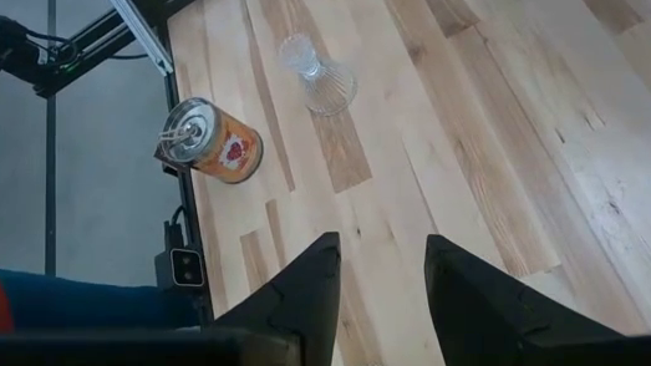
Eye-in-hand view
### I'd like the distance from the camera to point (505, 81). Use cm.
about 39.9 cm

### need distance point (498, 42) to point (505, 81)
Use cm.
about 4.7 cm

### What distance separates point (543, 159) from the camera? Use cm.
about 36.4 cm

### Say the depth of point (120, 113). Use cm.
about 208.4 cm

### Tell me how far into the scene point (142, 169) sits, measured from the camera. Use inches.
about 74.4 in

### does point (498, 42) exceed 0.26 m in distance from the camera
yep

